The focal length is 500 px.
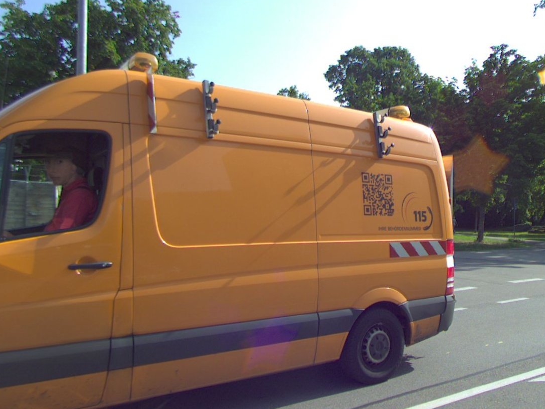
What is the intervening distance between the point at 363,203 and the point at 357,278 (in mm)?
672

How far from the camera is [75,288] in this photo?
333 centimetres

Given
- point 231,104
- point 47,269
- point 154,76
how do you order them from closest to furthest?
1. point 47,269
2. point 154,76
3. point 231,104

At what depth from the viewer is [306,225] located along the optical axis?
14.0 ft

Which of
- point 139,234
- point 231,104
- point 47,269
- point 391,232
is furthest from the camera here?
point 391,232

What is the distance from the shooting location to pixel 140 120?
11.9 feet

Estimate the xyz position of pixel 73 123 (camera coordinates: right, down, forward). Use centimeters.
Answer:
(-129, -51, 347)

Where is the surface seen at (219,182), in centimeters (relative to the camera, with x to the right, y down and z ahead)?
(-39, -16, 392)

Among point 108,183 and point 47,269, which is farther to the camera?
point 108,183

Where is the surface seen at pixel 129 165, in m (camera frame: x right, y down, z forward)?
(-0.97, -0.25, 3.59)

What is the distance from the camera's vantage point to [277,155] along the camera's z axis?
166 inches

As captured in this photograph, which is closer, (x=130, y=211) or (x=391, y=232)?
(x=130, y=211)

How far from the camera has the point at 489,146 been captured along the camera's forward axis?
2800cm

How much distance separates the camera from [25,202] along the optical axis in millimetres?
3290

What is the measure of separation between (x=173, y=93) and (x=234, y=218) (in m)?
1.00

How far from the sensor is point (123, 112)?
3.65 m

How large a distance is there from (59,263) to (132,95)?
1.23m

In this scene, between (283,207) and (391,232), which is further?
(391,232)

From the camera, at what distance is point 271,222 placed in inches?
161

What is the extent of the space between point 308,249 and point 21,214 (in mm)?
2114

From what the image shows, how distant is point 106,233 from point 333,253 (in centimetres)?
186

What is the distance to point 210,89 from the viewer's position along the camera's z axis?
4.03m

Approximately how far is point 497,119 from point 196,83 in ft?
87.7
